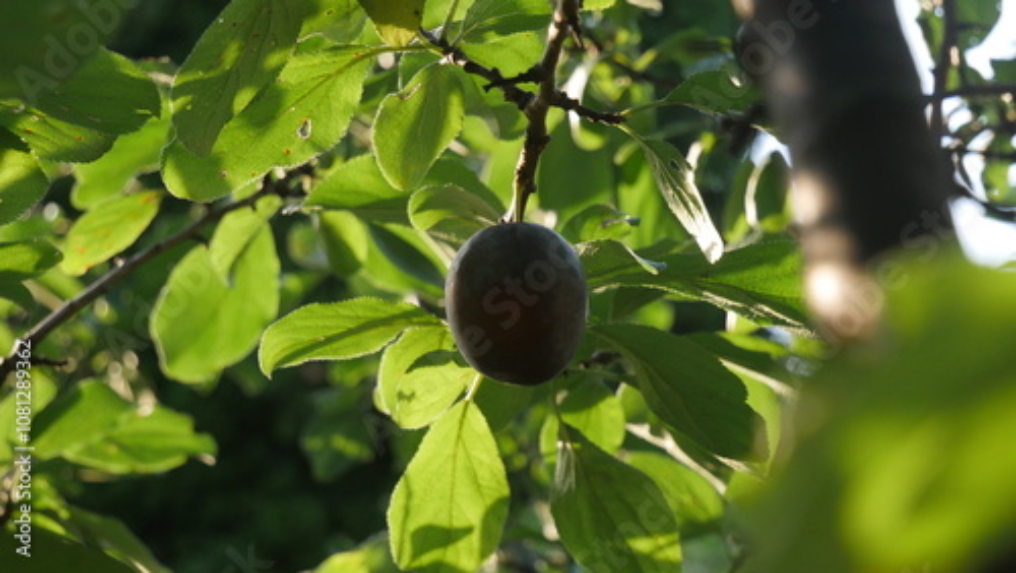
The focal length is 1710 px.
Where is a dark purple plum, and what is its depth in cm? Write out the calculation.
Position in the image: (517, 303)
Endpoints: (506, 224), (527, 385)
Apparent size = √((527 − 506)² + (385 − 224)²) = 162 px
Physical size ≈ 4.4 cm
Distance = focal length × physical size ÷ apparent size = 1710 × 4.4 ÷ 162 = 46.4 cm
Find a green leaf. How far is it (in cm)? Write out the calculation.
Position in the image: (722, 281)
Endpoints: (586, 267), (799, 287)
Apparent size = √((799 − 586)² + (287 − 267)²) = 214 px
Physical size ≈ 6.0 cm
Distance = focal length × physical size ÷ apparent size = 1710 × 6.0 ÷ 214 = 47.9 cm
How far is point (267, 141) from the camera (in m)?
0.502
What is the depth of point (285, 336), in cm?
50.2
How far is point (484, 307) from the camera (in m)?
0.461
